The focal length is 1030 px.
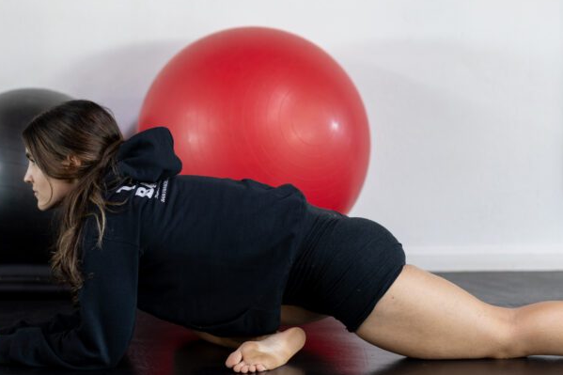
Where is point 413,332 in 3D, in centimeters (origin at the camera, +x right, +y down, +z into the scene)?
(34, 37, 264)

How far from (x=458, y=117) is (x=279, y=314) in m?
1.98

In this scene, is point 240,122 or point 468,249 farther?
point 468,249

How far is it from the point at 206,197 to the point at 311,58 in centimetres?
124

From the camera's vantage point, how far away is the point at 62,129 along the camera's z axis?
252 cm

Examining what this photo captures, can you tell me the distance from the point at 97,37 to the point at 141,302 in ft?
6.45

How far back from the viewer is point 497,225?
4.39m

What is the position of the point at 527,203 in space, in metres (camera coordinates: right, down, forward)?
(1.04, 0.07, 4.38)

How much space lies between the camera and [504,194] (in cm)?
438

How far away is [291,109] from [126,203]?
112 centimetres

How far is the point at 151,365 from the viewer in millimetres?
2755

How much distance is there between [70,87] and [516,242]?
1998mm

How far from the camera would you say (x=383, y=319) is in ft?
8.53

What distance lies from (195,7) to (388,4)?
81cm

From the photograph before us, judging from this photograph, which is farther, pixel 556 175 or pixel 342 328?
pixel 556 175

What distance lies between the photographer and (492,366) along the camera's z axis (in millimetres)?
2677

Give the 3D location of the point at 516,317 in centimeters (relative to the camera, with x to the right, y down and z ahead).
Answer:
(61, 34, 268)

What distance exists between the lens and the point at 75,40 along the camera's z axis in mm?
4325

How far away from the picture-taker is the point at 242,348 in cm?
270

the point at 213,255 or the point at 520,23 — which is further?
the point at 520,23

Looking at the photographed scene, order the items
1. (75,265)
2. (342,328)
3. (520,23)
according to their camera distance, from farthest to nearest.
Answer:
(520,23)
(342,328)
(75,265)

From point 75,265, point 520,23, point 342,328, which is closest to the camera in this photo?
point 75,265

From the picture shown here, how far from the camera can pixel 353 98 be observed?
12.2ft
